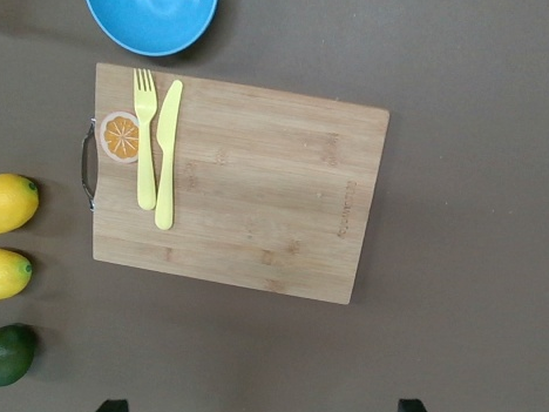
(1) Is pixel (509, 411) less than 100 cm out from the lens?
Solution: yes
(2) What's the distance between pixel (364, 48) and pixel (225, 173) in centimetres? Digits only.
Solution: 20.5
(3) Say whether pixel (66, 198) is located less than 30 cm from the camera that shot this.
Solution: no
